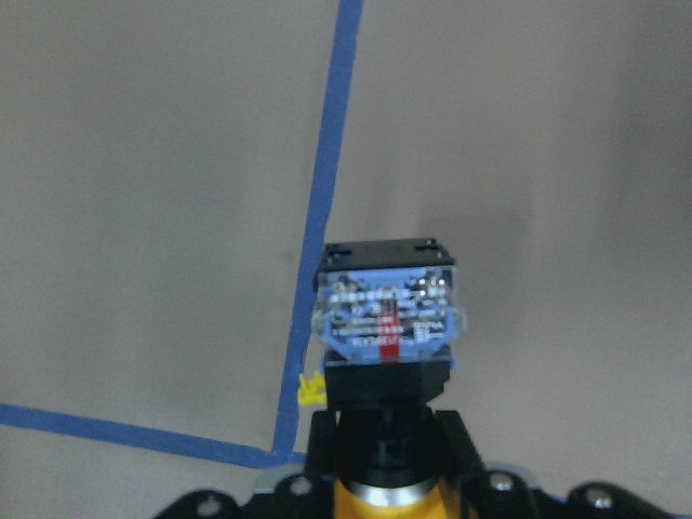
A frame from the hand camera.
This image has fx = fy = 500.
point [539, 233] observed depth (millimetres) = 212
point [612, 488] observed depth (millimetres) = 105
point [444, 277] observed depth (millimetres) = 120
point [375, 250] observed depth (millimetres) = 134
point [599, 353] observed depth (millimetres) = 215
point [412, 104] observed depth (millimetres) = 210
